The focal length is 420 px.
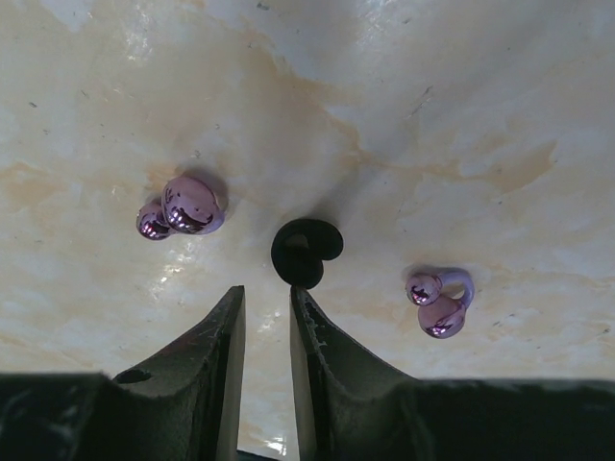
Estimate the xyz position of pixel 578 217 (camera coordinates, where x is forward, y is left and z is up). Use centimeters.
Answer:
(14.9, -9.3, 0.4)

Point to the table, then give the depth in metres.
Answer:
[495, 115], 0.120 metres

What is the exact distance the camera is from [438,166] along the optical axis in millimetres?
132

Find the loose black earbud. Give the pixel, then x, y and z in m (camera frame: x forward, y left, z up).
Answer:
(306, 252), at (0.148, 0.001, -0.008)

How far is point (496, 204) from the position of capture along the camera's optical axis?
0.471 ft

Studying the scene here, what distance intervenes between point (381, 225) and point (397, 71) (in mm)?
56

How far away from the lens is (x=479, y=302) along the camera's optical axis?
18.3 centimetres

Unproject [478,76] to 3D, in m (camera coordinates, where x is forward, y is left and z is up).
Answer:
(0.112, -0.045, 0.040)

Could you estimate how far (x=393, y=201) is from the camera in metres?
0.142

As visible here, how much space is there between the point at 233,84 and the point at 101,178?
2.21 inches

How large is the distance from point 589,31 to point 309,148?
7.5 centimetres

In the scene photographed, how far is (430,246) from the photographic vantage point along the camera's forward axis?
0.516ft

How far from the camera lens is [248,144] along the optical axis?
4.89 inches

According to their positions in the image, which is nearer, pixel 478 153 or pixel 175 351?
pixel 175 351

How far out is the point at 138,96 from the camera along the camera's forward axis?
0.112 metres

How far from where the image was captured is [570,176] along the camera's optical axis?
13.6 cm

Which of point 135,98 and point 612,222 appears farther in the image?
point 612,222

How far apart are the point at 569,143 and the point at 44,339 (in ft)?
0.775

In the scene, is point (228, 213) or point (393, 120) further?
point (228, 213)
